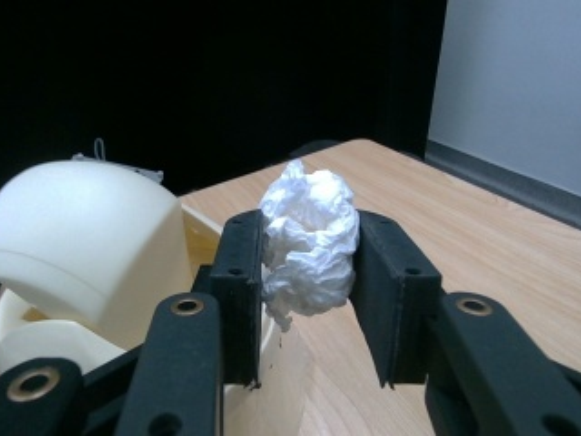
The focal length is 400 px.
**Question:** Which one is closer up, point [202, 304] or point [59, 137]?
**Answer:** point [202, 304]

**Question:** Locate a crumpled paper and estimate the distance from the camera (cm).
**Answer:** [309, 238], 10cm

